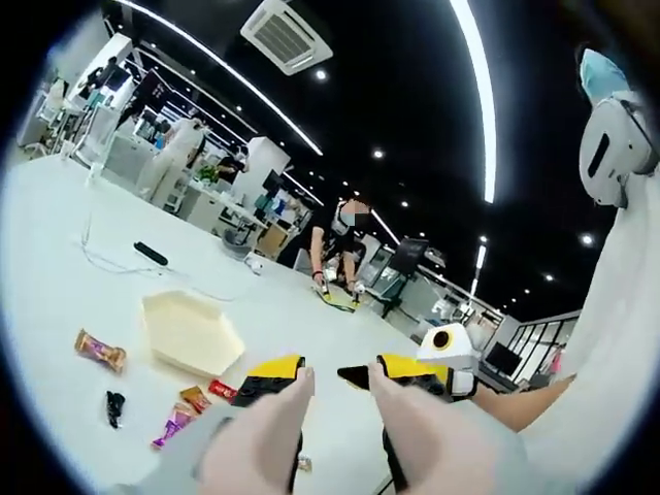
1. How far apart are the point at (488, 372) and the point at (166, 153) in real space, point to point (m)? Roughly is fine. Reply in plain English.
The distance separating the point at (488, 372) and the point at (166, 153) is roughly 4.5 m.
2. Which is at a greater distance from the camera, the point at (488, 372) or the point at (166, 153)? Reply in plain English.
When the point at (488, 372) and the point at (166, 153) are compared by camera distance, the farther is the point at (488, 372).
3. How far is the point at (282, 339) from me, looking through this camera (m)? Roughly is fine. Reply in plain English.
Measured from the camera, the point at (282, 339) is 0.5 m away.
